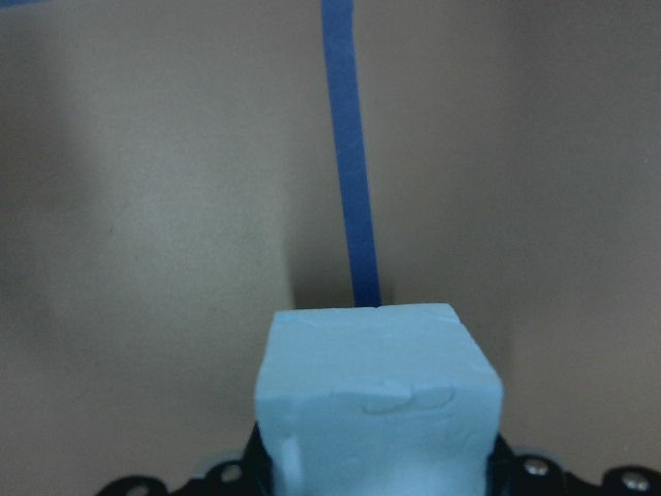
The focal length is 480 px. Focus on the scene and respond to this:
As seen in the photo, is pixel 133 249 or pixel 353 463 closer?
pixel 353 463

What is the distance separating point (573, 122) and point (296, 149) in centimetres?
9.7

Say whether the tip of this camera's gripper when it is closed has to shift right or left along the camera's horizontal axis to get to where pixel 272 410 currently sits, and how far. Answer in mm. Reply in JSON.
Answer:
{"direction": "left", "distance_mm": 26}

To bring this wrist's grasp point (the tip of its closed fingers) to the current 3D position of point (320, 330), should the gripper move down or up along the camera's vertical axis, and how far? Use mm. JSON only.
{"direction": "up", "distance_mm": 32}

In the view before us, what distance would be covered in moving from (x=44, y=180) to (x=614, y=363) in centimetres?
22.9

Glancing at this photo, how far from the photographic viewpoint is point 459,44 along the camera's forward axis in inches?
6.29

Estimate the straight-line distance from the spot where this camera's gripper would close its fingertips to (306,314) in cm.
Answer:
4.1

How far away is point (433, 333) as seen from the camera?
0.142 metres

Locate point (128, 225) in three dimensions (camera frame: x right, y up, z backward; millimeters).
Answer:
(-75, 8, -177)

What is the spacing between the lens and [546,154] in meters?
0.170

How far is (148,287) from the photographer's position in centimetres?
18.4

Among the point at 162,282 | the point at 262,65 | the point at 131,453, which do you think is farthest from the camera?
the point at 131,453

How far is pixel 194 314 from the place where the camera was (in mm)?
187

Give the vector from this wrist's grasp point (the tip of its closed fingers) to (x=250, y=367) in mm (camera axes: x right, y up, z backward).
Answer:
(-45, 10, -33)

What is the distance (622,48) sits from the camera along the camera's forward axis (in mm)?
160

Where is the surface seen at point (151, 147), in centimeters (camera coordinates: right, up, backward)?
(-6.4, 3.5, -16.9)

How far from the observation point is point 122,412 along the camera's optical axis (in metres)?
0.199

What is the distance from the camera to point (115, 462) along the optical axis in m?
0.206

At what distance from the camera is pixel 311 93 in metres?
0.164

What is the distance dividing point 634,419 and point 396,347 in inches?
5.36

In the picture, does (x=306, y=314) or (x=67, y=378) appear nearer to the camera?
(x=306, y=314)

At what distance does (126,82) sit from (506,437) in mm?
202

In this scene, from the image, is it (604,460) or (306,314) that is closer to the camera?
(306,314)

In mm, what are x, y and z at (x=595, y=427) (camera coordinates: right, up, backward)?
(111, -76, -202)

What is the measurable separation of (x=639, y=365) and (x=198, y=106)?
0.198m

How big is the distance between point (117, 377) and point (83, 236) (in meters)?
0.059

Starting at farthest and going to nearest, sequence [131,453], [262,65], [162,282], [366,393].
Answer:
1. [131,453]
2. [162,282]
3. [262,65]
4. [366,393]
